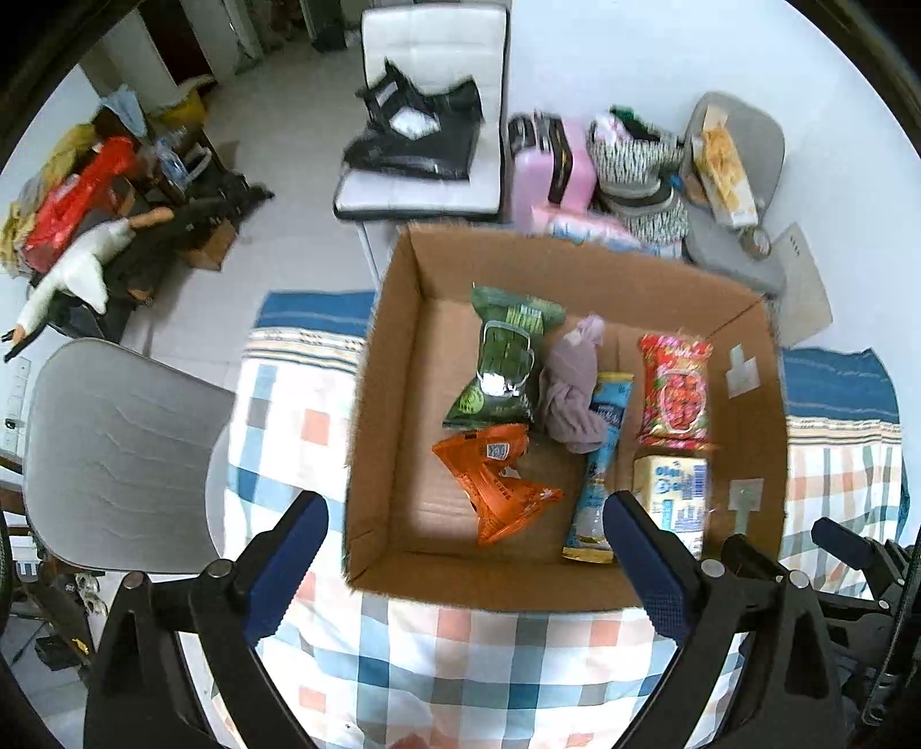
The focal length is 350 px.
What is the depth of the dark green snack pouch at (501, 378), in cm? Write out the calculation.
Actual span ~ 10.8 cm
Endpoints: (491, 425), (519, 296)
Span in pixels = sqrt((519 - 491)**2 + (425 - 296)**2) = 132 px
Distance = focal length * actual span / span in pixels = 350 * 10.8 / 132 = 28.6 cm
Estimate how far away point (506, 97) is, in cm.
73.8
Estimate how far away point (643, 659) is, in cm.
23.4
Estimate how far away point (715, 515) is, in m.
0.263
